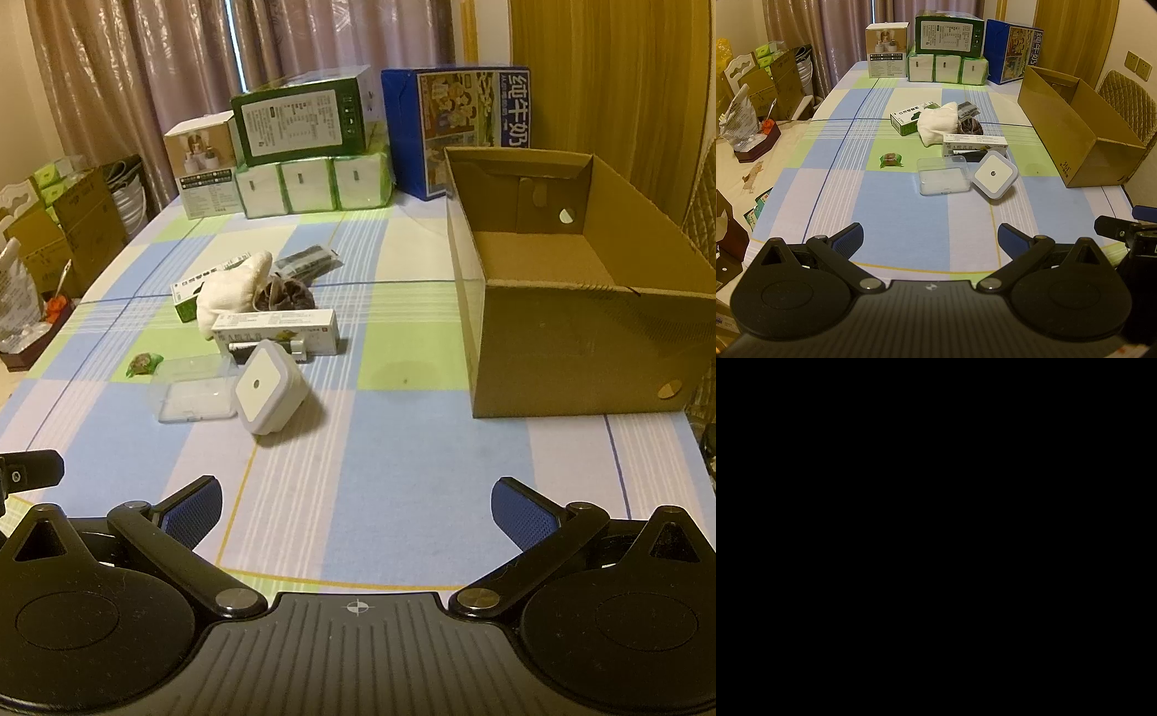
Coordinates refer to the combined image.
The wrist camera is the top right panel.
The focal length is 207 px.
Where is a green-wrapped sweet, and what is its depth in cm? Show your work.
Position in the image: (890, 160)
Endpoints: (880, 161), (901, 159)
Apparent size = √((901 − 880)² + (161 − 159)²) = 21 px
Actual size ≈ 4.0 cm
Distance from the camera = focal length × actual size / apparent size = 207 × 4.0 / 21 = 39.4 cm
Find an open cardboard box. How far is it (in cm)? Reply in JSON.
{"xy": [1083, 132], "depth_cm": 29.1}
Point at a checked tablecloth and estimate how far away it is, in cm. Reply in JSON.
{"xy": [895, 209], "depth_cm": 31.3}
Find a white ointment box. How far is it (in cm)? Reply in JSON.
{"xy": [974, 145], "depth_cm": 37.6}
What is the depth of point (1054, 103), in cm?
37.3
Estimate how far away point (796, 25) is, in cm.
108.2
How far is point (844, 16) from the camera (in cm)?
112.3
